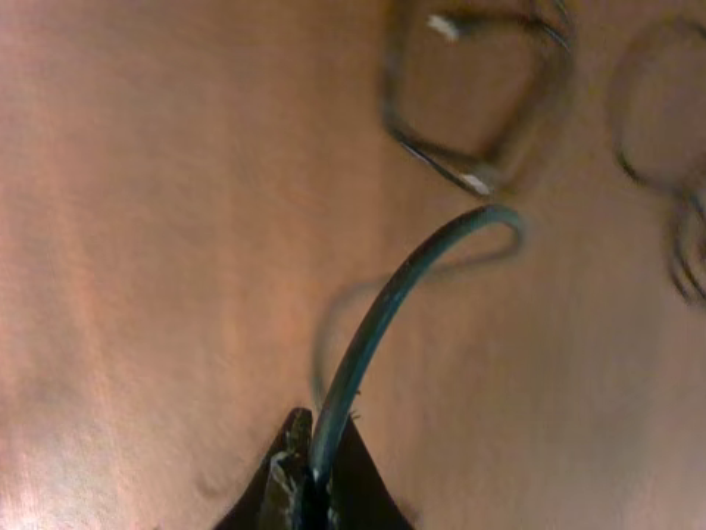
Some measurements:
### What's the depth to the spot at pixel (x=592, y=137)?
351 mm.

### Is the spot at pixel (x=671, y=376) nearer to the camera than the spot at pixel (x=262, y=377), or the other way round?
The spot at pixel (x=262, y=377).

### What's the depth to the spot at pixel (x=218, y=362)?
287 mm.

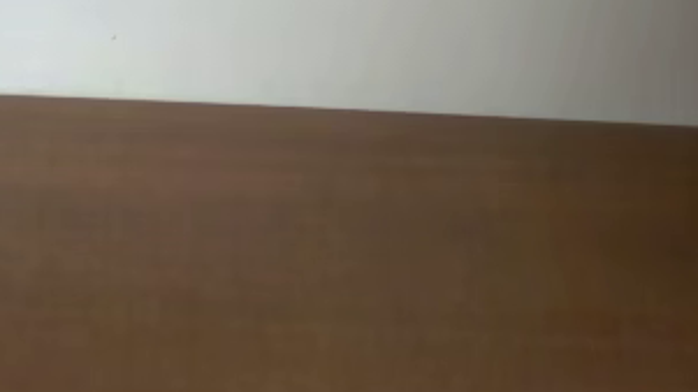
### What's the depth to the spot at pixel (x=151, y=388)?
333 mm.

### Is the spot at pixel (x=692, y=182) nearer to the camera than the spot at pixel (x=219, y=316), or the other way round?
The spot at pixel (x=219, y=316).

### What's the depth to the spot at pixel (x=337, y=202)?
498 mm.

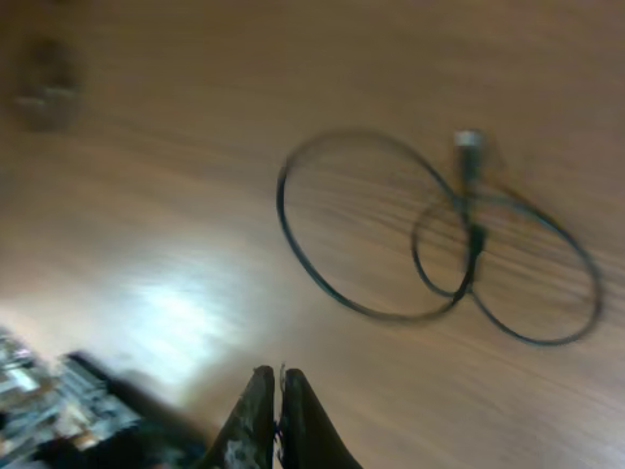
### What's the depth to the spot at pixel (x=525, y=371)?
339 mm.

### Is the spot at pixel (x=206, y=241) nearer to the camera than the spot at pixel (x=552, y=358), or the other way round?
The spot at pixel (x=552, y=358).

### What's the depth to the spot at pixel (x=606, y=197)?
306 mm.

